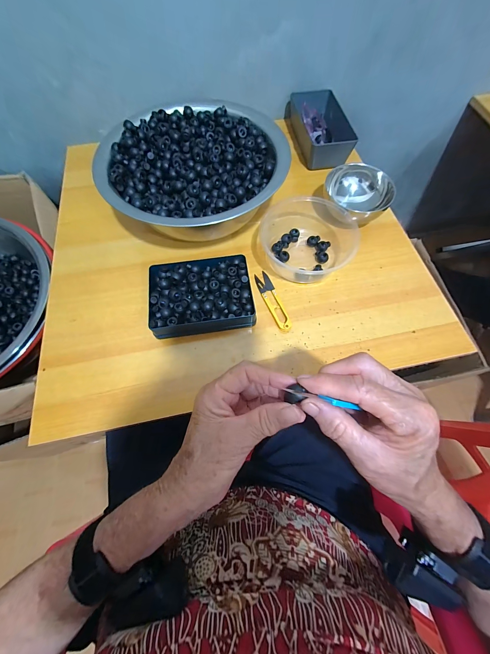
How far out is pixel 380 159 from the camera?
734 millimetres

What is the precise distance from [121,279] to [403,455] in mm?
412

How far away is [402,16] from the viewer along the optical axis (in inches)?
17.85

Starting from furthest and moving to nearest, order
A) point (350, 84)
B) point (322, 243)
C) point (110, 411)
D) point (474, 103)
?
point (474, 103)
point (350, 84)
point (322, 243)
point (110, 411)

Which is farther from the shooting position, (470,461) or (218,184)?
(470,461)

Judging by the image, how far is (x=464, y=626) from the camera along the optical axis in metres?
0.246

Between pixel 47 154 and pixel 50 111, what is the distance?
0.280 ft

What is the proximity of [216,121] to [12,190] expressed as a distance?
46.1 centimetres

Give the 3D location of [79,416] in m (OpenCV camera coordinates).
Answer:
(-0.210, 0.114, 0.320)

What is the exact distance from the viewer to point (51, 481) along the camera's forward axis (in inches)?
27.94

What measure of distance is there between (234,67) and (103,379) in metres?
0.604

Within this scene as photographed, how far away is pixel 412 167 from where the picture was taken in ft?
2.511

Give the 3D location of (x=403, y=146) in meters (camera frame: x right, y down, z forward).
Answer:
(0.441, -0.503, 0.705)

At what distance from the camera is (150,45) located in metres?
0.436

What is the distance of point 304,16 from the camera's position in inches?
17.12

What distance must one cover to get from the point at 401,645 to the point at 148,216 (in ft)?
1.579

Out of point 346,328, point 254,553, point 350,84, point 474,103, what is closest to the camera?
point 254,553

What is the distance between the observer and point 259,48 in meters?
0.461

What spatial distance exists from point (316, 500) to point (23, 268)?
64.6 centimetres

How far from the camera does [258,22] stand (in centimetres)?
43.7

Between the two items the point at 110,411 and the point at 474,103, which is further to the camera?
the point at 474,103

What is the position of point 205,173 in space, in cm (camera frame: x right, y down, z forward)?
(-5.9, -22.7, 37.3)

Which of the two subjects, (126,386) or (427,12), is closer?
(126,386)
